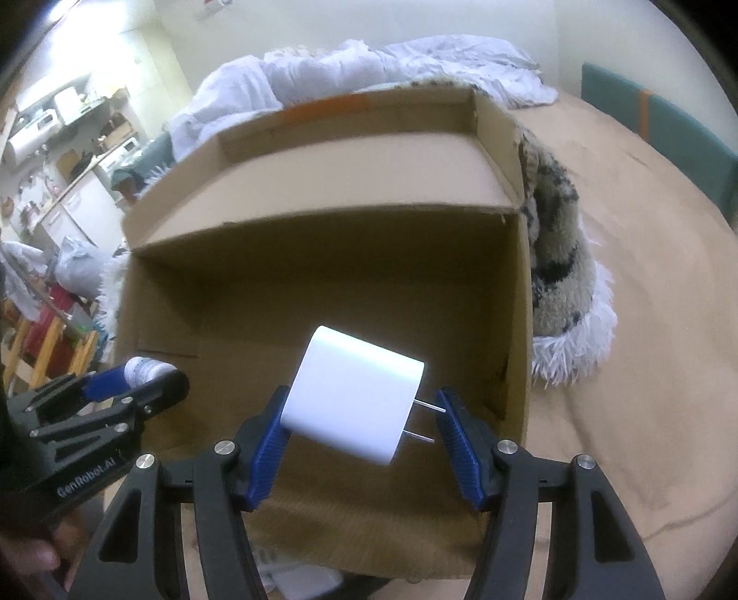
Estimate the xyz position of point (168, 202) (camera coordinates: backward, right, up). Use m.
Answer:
(-0.208, -0.193, 0.115)

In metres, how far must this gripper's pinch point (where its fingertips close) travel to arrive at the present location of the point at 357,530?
0.10

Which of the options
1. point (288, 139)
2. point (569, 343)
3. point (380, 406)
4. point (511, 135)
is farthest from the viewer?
point (288, 139)

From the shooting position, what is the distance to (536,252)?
0.761 feet

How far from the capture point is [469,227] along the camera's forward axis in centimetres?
12.9

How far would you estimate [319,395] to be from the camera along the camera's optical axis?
96mm

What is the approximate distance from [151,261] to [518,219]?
271mm

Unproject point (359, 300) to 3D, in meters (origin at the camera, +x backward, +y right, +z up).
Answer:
(-0.230, -0.006, 0.016)

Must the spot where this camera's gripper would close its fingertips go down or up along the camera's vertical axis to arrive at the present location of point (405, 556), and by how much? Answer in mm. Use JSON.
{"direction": "down", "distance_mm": 93}

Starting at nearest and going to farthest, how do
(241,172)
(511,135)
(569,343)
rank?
(511,135), (569,343), (241,172)

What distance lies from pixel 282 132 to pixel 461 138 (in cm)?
18.7

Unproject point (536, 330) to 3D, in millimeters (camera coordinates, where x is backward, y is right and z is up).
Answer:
(-210, 143, -9)

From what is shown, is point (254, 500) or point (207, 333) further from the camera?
point (207, 333)

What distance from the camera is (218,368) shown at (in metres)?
0.25

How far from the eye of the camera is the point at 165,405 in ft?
0.40

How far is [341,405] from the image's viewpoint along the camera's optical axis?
95mm

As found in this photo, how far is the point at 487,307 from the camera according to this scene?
0.651 ft

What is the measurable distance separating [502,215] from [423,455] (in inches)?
6.82

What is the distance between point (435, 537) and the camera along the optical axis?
13.3 centimetres

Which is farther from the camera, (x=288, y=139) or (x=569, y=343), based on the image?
(x=288, y=139)

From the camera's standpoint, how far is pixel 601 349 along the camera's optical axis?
0.18 m

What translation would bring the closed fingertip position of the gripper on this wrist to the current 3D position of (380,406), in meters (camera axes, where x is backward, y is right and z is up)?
(0.035, 0.003, 0.007)

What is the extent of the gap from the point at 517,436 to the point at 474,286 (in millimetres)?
133

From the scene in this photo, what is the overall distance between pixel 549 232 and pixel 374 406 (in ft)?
0.79

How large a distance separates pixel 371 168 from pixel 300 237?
6.5 cm

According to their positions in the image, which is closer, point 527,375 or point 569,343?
point 527,375

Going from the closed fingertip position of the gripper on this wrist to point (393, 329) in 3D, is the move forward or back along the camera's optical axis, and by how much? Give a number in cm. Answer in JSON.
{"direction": "forward", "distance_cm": 9.1}
